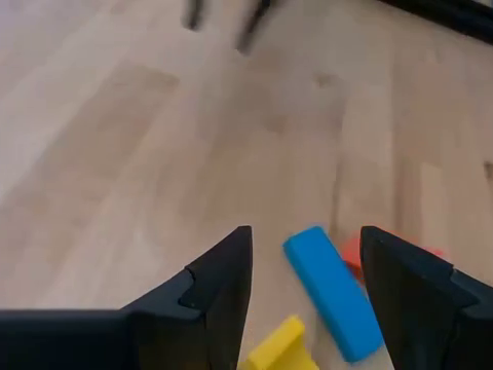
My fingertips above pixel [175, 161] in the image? No.
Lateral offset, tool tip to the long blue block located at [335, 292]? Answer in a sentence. It's 0.025 m right.
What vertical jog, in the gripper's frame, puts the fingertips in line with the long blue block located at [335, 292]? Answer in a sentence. Go 0.062 m down.
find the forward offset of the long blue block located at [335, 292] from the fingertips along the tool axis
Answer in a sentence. That'd be 0.058 m.
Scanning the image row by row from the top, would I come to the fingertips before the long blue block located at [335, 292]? Yes.
